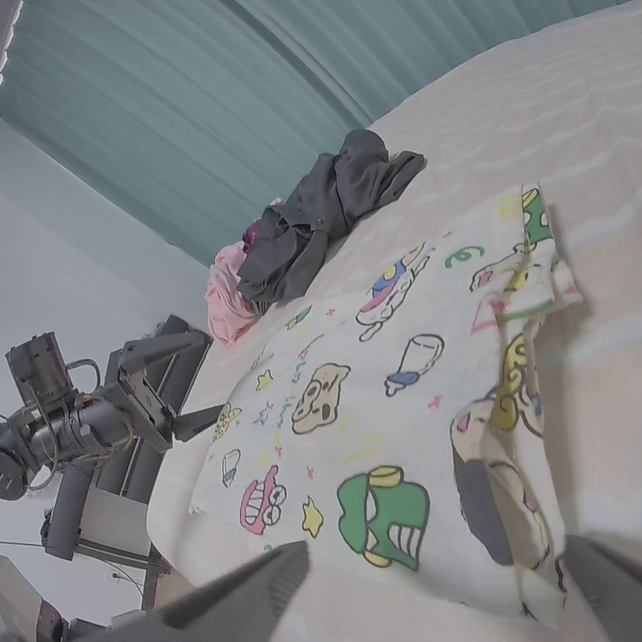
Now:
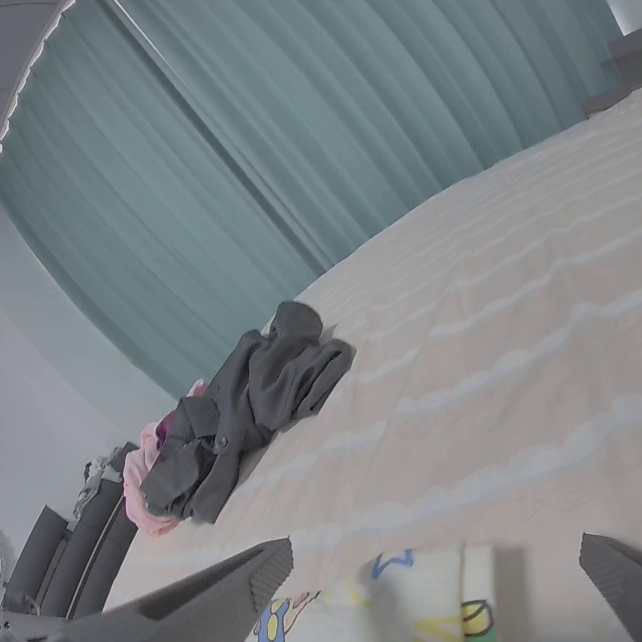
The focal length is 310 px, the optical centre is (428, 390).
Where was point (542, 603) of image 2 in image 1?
[577, 215]
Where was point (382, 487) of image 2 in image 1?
[467, 205]
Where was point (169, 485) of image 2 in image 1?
[266, 264]
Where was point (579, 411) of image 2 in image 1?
[598, 149]
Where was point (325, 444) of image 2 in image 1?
[412, 206]
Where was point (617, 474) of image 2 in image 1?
[618, 167]
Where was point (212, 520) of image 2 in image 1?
[302, 293]
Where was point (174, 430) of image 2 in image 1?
[260, 235]
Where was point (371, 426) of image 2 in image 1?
[452, 186]
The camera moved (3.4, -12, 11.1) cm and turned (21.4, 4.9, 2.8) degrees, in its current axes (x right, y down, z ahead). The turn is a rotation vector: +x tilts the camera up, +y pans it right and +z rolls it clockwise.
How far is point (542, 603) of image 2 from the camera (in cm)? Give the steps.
Match in image 1: (577, 215)
Lens distortion: too large to triangulate
Depth ≈ 9.4 cm
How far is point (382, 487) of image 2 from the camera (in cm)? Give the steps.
Match in image 1: (467, 205)
Lens distortion: too large to triangulate
Depth ≈ 18.2 cm
